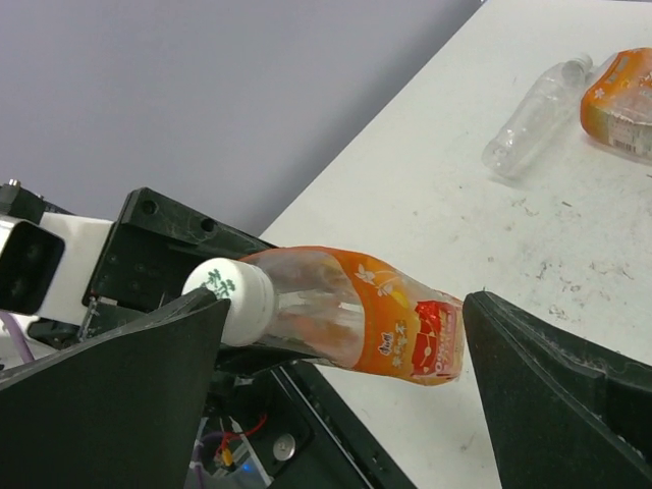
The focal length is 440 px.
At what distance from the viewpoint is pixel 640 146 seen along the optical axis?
466 mm

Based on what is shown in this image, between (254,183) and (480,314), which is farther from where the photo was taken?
(254,183)

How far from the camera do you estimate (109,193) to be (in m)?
0.647

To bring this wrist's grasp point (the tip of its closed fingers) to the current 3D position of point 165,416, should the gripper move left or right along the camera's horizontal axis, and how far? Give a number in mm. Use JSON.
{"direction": "left", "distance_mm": 44}

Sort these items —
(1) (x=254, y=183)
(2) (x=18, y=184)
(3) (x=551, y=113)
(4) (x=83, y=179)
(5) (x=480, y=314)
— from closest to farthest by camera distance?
1. (5) (x=480, y=314)
2. (2) (x=18, y=184)
3. (3) (x=551, y=113)
4. (4) (x=83, y=179)
5. (1) (x=254, y=183)

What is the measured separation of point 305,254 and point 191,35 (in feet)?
1.770

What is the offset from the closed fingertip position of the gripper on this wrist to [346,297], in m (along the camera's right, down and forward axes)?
(0.003, 0.005, 0.038)

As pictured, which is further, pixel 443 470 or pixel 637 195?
pixel 637 195

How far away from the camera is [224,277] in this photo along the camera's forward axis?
0.158 m

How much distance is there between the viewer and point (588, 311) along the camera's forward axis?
16.81 inches

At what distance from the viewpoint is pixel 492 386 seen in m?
0.120

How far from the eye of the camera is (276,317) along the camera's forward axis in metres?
0.169

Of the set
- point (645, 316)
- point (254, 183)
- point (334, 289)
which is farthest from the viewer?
point (254, 183)

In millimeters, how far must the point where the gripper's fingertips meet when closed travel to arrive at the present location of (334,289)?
37

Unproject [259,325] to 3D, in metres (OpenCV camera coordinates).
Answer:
(-0.024, 0.029, 0.161)

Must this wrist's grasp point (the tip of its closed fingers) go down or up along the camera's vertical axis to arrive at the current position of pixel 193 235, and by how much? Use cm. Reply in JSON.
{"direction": "up", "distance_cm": 2.3}

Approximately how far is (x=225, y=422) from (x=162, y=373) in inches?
19.95

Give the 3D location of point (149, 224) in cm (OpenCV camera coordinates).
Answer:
(-9.4, -1.1, 24.2)

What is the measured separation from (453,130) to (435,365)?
0.531 meters

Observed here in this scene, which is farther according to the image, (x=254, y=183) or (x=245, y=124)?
(x=254, y=183)

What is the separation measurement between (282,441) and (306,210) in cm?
36.7

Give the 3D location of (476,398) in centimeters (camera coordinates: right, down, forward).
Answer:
(15.3, 15.7, 44.0)

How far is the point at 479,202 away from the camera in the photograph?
570 mm

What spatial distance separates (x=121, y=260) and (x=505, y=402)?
8.12 inches

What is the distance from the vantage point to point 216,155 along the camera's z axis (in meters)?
0.708

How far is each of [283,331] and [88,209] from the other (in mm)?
571

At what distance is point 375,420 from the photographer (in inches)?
19.00
